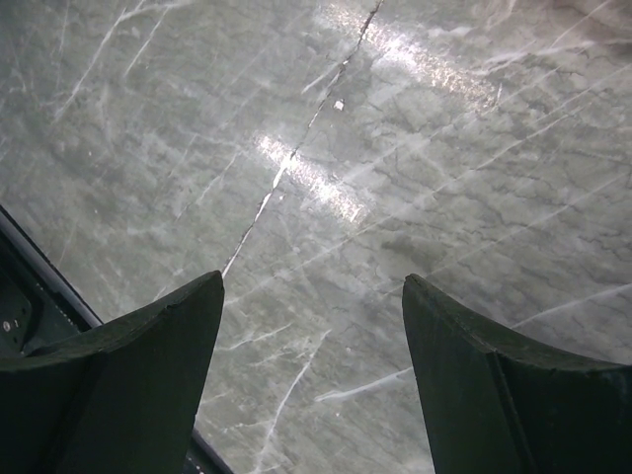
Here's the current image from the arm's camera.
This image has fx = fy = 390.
**Please estimate the fingertips' distance from the marble.
Options: 32 millimeters | 54 millimeters | 91 millimeters | 154 millimeters**
91 millimeters

